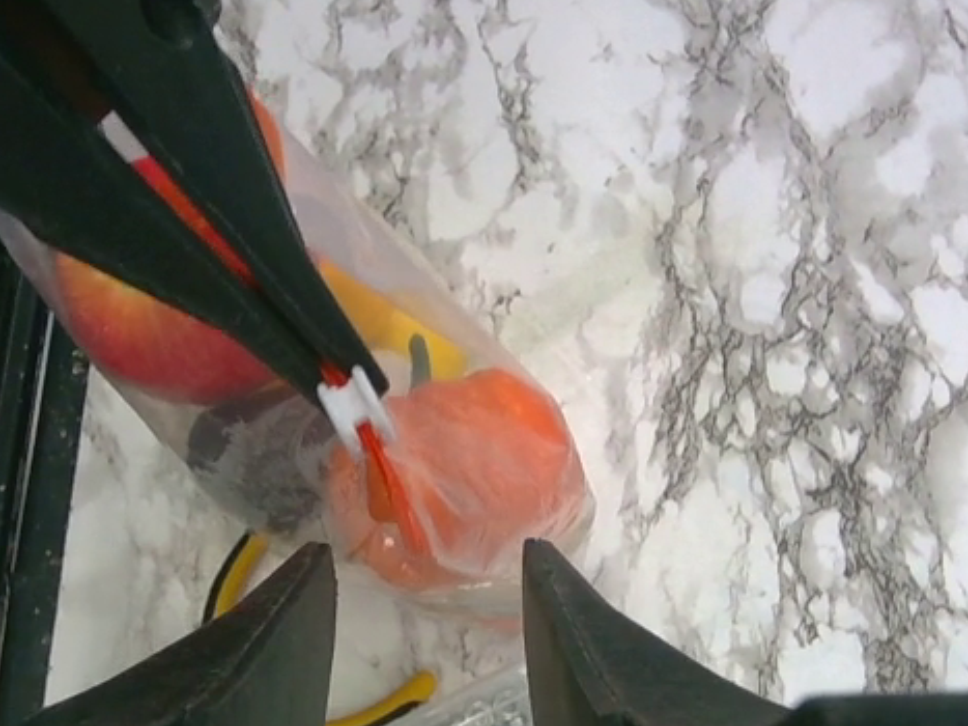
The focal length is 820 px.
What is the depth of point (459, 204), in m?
0.447
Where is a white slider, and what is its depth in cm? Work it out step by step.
Pixel: (355, 403)
Edges: (331, 424), (380, 400)
Size in the image = sqrt((380 - 331)**2 + (424 - 400)**2) = 55 px
True size ~ 1.0 cm
Distance = focal length * true size / size in the image = 820 * 1.0 / 55 = 14.9 cm
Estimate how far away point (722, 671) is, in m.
0.377
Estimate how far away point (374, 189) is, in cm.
44.8
